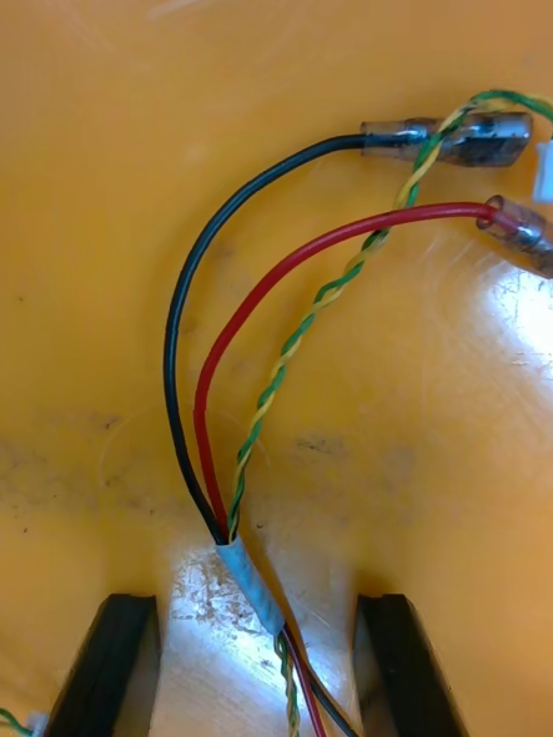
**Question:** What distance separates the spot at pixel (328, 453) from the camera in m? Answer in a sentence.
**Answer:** From the viewpoint of this photo, the spot at pixel (328, 453) is 0.089 m away.

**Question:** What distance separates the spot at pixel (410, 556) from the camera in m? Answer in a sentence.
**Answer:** From the viewpoint of this photo, the spot at pixel (410, 556) is 0.097 m away.

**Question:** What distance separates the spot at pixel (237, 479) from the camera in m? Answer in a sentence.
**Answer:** From the viewpoint of this photo, the spot at pixel (237, 479) is 0.087 m away.

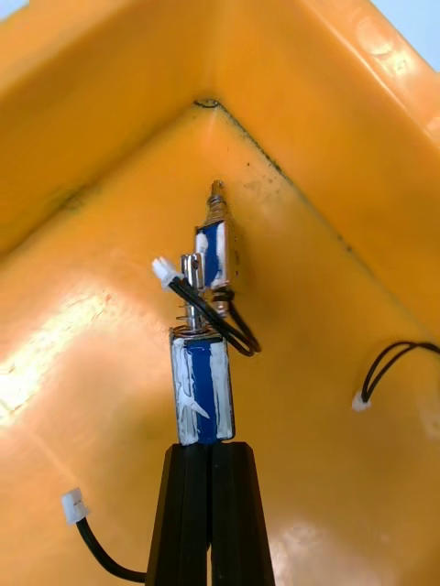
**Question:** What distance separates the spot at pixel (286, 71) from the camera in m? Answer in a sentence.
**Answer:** From the viewpoint of this photo, the spot at pixel (286, 71) is 0.122 m away.

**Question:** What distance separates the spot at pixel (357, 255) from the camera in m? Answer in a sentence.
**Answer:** From the viewpoint of this photo, the spot at pixel (357, 255) is 0.162 m away.

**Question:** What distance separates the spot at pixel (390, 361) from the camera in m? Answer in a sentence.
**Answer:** From the viewpoint of this photo, the spot at pixel (390, 361) is 0.158 m away.

